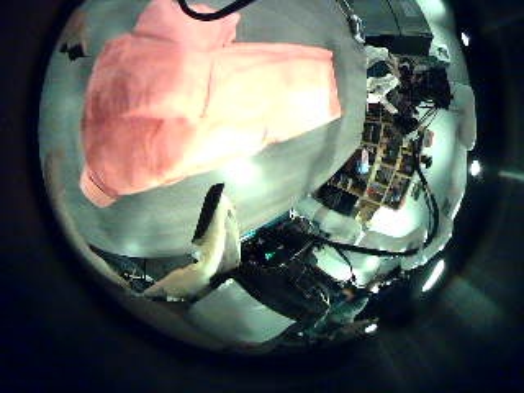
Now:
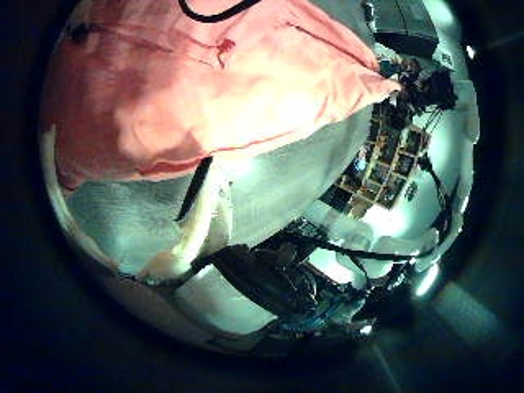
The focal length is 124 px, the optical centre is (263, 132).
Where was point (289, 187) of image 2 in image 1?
[275, 183]
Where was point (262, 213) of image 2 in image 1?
[257, 200]
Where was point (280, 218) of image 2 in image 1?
[272, 207]
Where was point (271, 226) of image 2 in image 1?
[265, 213]
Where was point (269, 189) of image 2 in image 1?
[259, 182]
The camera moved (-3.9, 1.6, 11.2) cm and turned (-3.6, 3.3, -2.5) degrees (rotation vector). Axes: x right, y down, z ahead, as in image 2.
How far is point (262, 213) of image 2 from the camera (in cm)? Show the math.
Match in image 1: (257, 200)
Lens distortion: too large to triangulate
Estimated depth ≈ 18.6 cm
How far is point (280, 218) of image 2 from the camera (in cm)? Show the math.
Match in image 1: (272, 207)
Lens distortion: too large to triangulate
Estimated depth ≈ 23.0 cm
